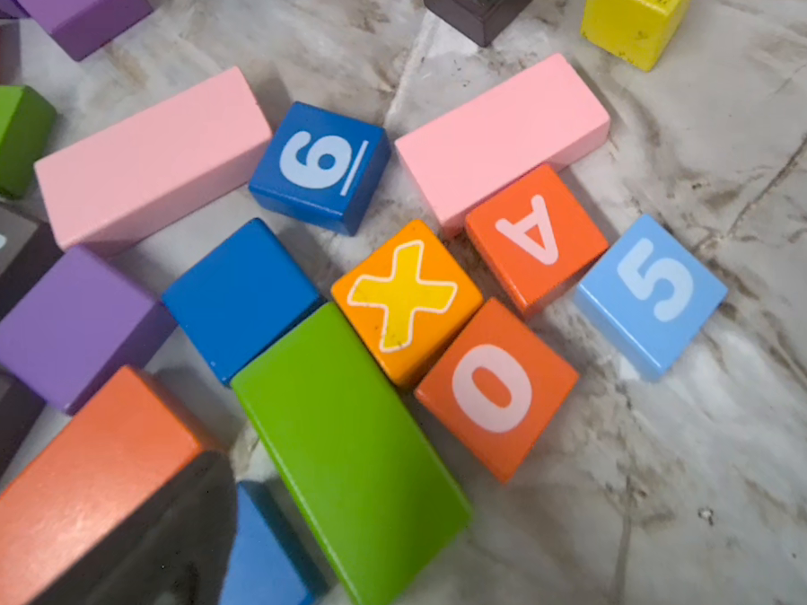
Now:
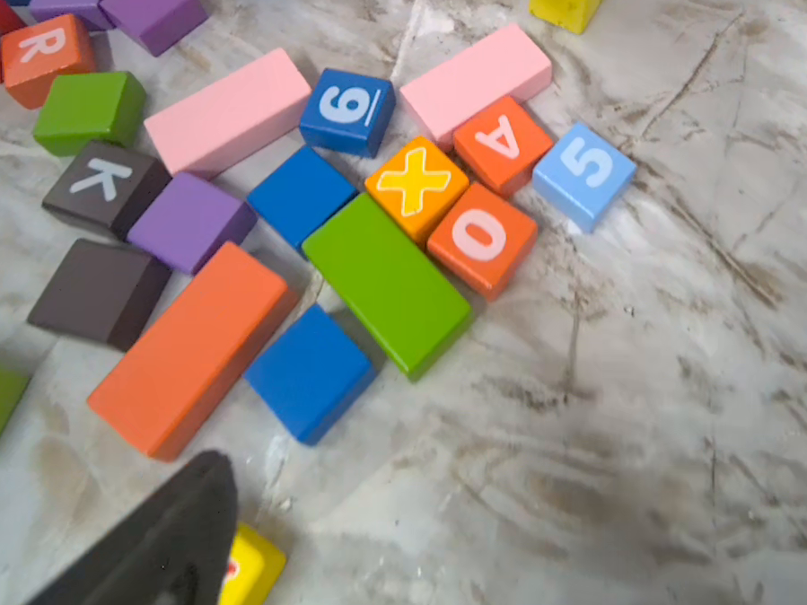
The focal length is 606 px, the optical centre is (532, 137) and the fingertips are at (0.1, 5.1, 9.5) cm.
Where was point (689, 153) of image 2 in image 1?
[797, 262]
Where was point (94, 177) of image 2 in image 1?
out of view
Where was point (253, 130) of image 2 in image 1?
[185, 189]
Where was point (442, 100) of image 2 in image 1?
[452, 166]
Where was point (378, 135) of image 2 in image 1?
[361, 204]
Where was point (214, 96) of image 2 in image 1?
[138, 133]
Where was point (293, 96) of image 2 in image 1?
[246, 142]
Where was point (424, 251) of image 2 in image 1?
[408, 407]
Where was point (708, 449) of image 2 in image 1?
out of view
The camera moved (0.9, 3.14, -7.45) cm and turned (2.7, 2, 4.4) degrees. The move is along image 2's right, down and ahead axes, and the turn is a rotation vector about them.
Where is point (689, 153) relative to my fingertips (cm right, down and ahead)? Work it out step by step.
In image 1: (797, 262)
Lens distortion: small
Corrected for the turn = (797, 262) rotated by (-2.7, -2, -4.4) degrees = (784, 270)
Disparity in y = 270 - 153 = 117 px
Pixels from centre = 270 - 137 = 133 px
Depth = (focal length · move down - pixels from centre · move ahead) / disparity = (606 · 3.14 - 133 · (-7.45)) / 117 = (1902.84 - (-990.85)) / 117 = 2893.69 / 117 = 24.7 cm
Right of the camera = (x - centre x) · depth / focal length = (689 - 532) · 24.7 / 606 = 6.4 cm
Down from the camera = (y - centre y) · depth / focal length = (153 - 137) · 24.7 / 606 = 0.7 cm
Offset = (right, down, depth) - fingertips = (6.4, 0.7, 24.7) - (0.1, 5.1, 9.5) = (6.3, -4.4, 15.2) cm
Is that point where the fingertips would close? no
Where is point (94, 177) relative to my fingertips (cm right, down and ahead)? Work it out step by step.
In image 1: out of view, so can't triangulate
Depth ≈ 22.5 cm
Right of the camera = (x - centre x) · depth / focal length = (94 - 532) · 22.5 / 606 = -16.3 cm
Down from the camera = (y - centre y) · depth / focal length = (177 - 137) · 22.5 / 606 = 1.5 cm
Offset = (right, down, depth) - fingertips = (-16.3, 1.5, 22.5) - (0.1, 5.1, 9.5) = (-16.4, -3.6, 13.0) cm
Is that point where the fingertips would close? no
